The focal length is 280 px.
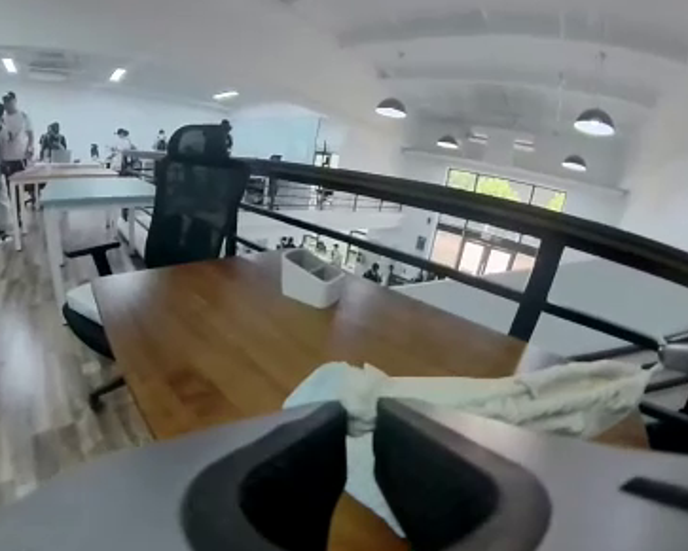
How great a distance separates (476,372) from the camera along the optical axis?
443 mm

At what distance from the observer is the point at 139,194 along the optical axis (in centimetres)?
147.3

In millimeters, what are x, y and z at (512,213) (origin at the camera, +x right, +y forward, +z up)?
(412, 625, 151)

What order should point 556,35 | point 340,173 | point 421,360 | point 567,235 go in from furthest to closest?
point 556,35, point 340,173, point 567,235, point 421,360

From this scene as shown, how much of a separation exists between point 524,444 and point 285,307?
527mm

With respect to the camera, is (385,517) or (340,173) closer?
(385,517)

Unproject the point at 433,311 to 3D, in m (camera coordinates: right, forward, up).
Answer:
(0.208, 0.650, -0.086)

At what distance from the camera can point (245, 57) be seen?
11.275ft

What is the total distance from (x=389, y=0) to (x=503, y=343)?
185.23 inches

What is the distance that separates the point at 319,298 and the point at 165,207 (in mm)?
989

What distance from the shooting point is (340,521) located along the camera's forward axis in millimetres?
204

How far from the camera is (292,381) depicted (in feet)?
1.218

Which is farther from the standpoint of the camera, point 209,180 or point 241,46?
point 241,46

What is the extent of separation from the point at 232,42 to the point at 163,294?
4.428m

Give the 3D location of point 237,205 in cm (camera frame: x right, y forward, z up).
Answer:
(-42.5, 108.8, 27.8)

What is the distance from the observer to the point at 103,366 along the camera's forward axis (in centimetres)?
116.7

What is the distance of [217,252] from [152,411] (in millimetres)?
923

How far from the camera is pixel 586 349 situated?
1637mm

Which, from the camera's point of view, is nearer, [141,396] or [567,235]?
[141,396]

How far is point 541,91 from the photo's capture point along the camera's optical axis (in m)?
3.726

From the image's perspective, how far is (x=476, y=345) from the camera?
0.524 meters

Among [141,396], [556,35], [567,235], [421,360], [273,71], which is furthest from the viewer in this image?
[273,71]

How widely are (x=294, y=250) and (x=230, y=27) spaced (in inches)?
173.06
